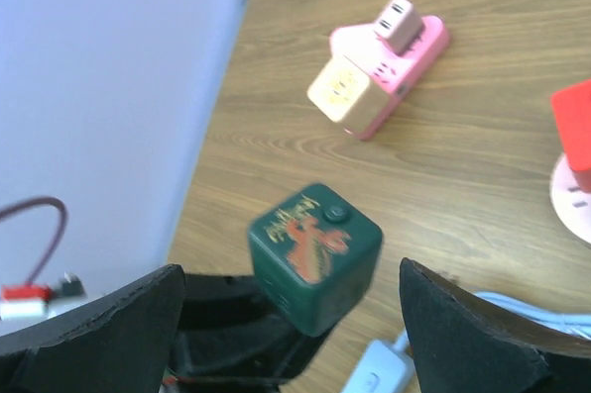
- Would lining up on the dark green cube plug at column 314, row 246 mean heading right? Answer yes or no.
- yes
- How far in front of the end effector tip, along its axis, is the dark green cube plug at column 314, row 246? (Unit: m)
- about 0.036 m
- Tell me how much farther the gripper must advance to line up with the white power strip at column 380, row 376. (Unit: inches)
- about 1.7 in
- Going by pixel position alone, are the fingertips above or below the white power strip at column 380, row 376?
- above
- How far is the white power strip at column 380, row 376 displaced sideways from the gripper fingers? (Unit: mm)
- 78 mm right
